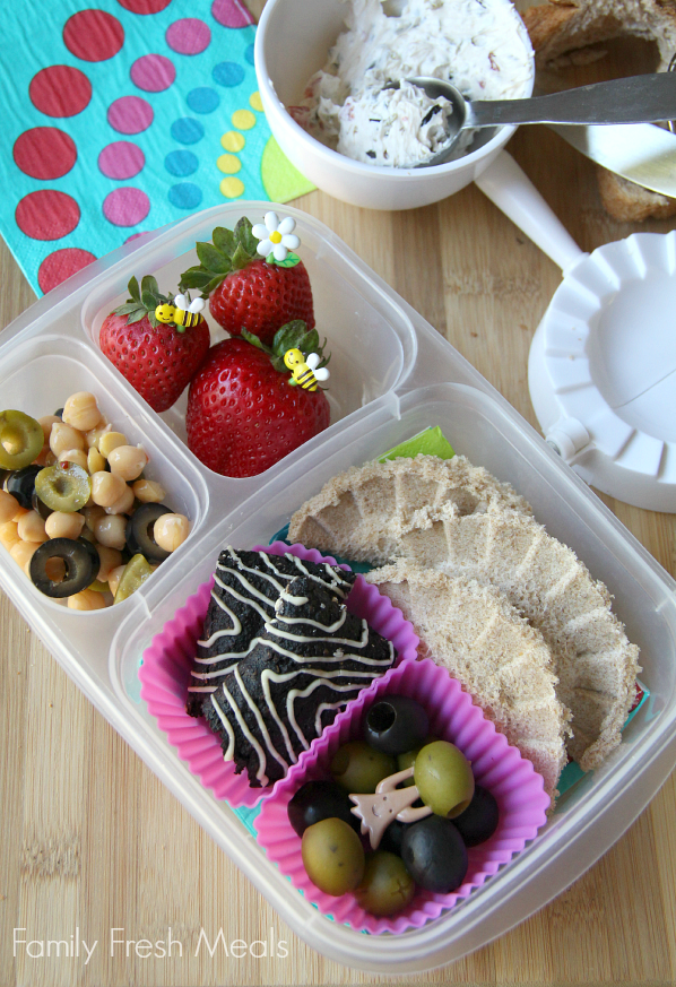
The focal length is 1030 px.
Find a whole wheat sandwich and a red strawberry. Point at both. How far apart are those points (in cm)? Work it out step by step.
Whole wheat sandwich: at (490, 559), depth ≈ 29.4 cm
Red strawberry: at (252, 405), depth ≈ 31.0 cm
Offset in the image plane ≈ 8.3 cm
Depth offset = 31.0 − 29.4 = 1.6 cm
Total distance = √(offset in the image plane² + depth offset²) = √(8.3² + 1.6²) = 8.5 cm
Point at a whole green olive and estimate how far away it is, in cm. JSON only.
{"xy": [332, 856], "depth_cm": 25.4}
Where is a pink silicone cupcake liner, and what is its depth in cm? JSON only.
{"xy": [444, 726], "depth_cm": 28.9}
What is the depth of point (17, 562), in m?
0.30
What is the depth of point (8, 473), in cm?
31.7
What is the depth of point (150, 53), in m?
0.38
